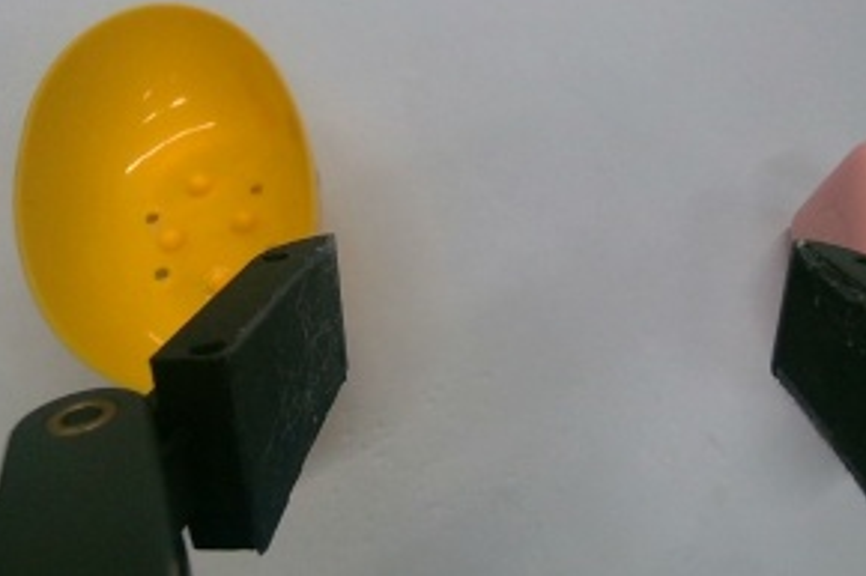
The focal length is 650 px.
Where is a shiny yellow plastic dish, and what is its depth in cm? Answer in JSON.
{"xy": [165, 186], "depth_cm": 20.1}
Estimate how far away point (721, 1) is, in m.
0.304
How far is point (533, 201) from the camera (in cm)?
24.2
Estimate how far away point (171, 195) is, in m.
0.201
